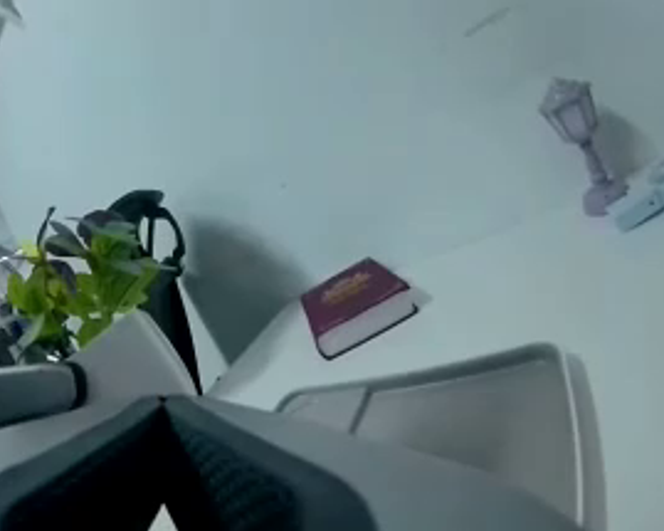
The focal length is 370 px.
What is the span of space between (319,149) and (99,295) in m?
0.565

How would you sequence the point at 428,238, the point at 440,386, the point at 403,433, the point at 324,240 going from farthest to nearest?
1. the point at 324,240
2. the point at 428,238
3. the point at 440,386
4. the point at 403,433

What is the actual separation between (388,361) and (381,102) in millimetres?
407

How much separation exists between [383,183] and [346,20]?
0.943 feet

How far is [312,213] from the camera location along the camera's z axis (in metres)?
0.767

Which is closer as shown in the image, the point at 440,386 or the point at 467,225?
the point at 440,386

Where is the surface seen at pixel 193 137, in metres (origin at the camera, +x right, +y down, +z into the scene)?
(-0.299, -0.290, 0.774)

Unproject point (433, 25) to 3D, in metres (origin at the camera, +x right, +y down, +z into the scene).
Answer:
(0.181, -0.354, 0.541)

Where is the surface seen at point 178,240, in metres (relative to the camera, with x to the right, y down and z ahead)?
(-0.310, -0.046, 0.731)

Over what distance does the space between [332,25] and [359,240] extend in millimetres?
397

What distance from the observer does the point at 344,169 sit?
0.702 meters

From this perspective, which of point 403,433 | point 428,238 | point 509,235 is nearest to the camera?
point 403,433

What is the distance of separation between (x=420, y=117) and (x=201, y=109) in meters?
0.452

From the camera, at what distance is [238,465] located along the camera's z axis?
0.088m

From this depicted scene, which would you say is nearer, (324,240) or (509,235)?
(509,235)

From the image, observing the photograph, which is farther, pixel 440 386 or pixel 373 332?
pixel 373 332

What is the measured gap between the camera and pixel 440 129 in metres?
0.617

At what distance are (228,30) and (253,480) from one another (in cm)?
76.3

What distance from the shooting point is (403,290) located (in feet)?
1.864

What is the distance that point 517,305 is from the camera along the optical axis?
0.472 m

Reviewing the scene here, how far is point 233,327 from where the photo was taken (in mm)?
1011

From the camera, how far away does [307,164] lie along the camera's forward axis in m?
0.720

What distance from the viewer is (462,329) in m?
0.489
